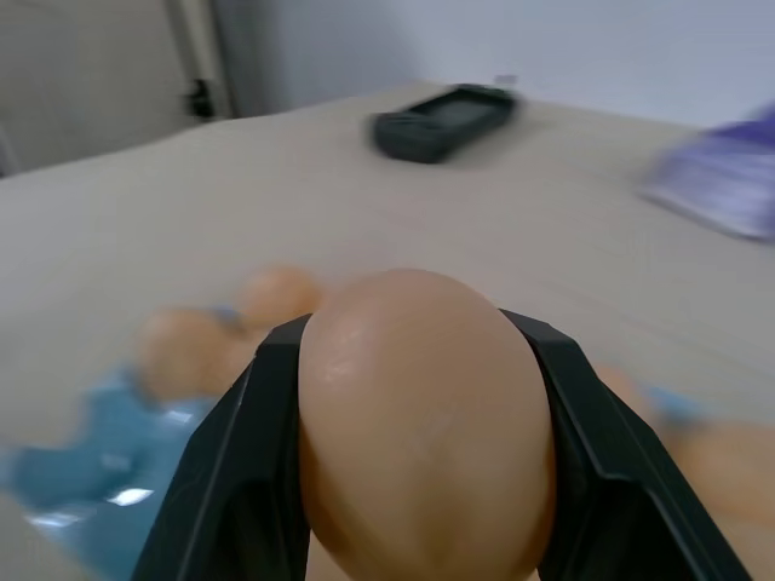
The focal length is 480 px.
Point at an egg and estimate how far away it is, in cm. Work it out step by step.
Position in the image: (426, 448)
Opposite edges: (302, 425), (550, 425)
Size in the image = 550 − 302 = 248 px
Actual size ≈ 3.3 cm
Distance from the camera = focal length × actual size / size in the image = 480 × 3.3 / 248 = 6.4 cm
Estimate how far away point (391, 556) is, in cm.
5.8
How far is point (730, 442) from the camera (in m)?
0.15
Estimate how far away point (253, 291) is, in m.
0.23
